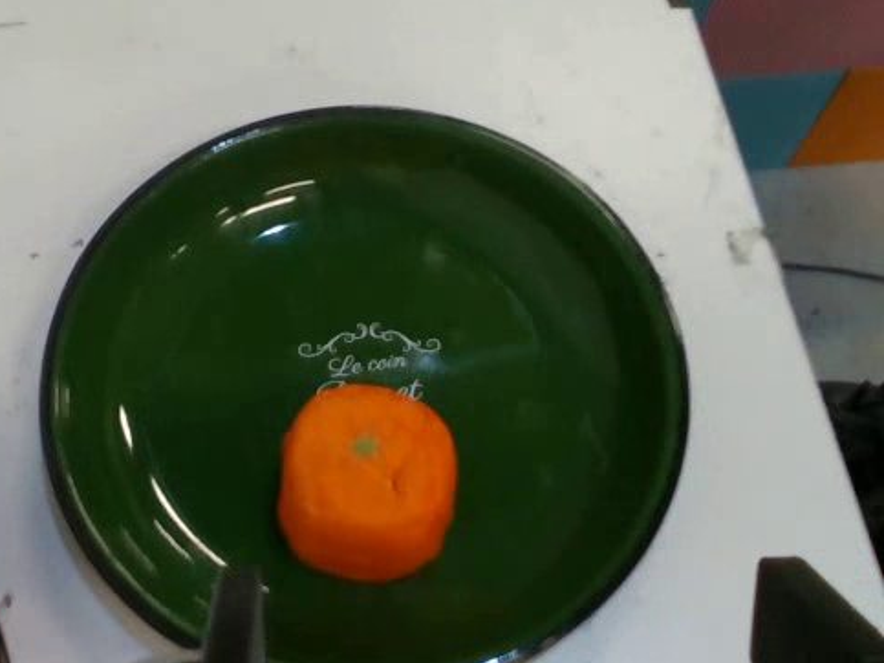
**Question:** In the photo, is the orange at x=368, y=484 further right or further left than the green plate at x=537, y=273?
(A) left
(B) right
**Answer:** (A)

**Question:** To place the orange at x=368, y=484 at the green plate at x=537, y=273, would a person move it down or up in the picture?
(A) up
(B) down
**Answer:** (A)

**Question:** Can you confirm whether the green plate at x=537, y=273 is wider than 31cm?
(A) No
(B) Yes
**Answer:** (A)

